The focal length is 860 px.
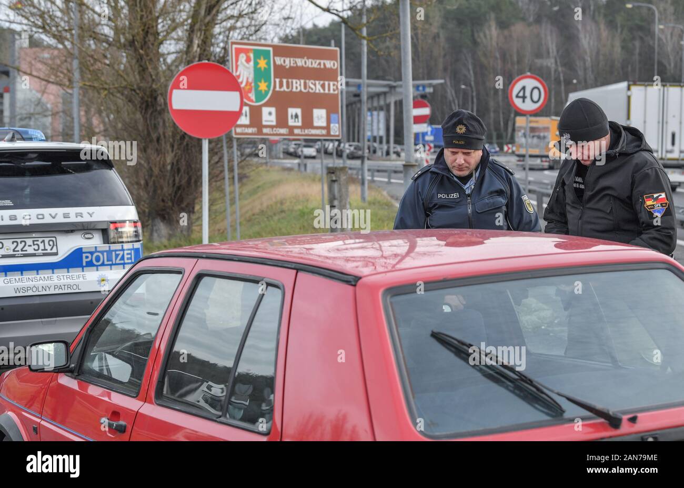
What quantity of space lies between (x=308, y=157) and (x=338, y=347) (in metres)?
75.4

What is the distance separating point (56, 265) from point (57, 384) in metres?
3.29

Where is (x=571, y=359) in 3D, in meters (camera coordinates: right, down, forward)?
(0.66, 0.33, 2.48)

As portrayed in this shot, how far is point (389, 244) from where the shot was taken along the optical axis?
2877 mm

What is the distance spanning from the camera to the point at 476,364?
91.9 inches

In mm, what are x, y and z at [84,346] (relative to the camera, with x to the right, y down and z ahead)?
(-1084, 432, 3637)

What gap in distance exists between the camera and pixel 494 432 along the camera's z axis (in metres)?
2.13

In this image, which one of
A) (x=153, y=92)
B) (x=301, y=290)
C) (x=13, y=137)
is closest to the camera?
(x=301, y=290)

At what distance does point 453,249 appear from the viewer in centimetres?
265

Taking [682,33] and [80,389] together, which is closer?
[80,389]

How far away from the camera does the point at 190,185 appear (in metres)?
18.1

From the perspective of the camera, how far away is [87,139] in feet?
67.8

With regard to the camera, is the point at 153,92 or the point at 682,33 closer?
the point at 153,92

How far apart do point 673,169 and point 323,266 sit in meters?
28.0

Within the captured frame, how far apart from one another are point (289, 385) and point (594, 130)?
2.83 metres

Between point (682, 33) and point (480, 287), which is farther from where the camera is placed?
point (682, 33)

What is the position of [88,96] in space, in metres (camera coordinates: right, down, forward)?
(-6.20, -3.61, 21.16)

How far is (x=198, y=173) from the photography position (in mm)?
18016

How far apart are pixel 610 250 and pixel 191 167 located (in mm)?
15867

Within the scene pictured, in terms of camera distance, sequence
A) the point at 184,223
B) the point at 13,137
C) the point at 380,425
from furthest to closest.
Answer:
1. the point at 184,223
2. the point at 13,137
3. the point at 380,425

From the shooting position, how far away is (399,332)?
7.31 ft

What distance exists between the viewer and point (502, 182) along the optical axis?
17.0 ft

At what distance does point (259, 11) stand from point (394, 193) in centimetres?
1271
